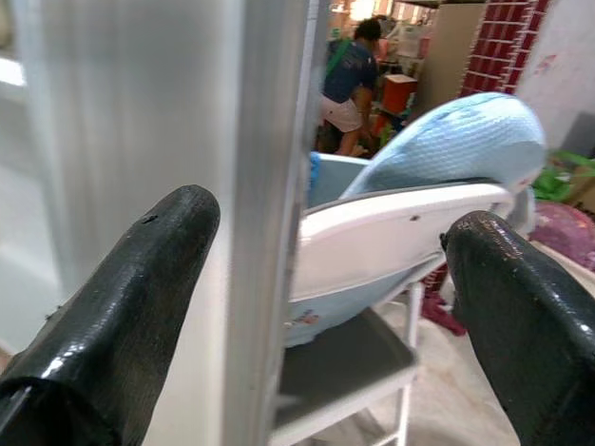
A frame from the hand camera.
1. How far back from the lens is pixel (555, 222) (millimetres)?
1019mm
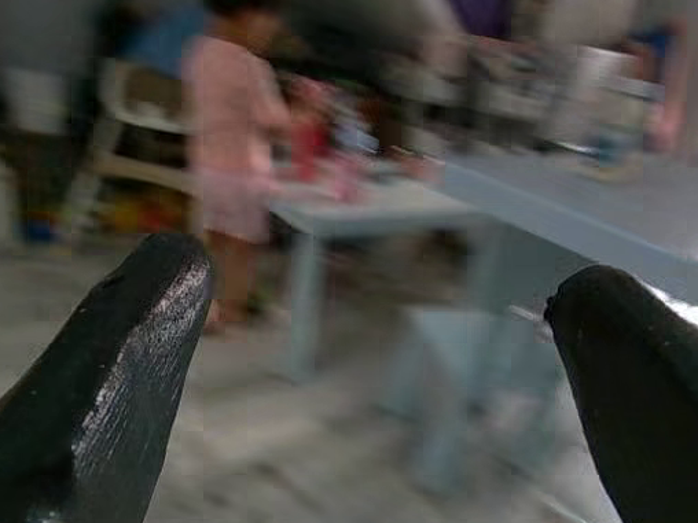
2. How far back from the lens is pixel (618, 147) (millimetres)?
861mm
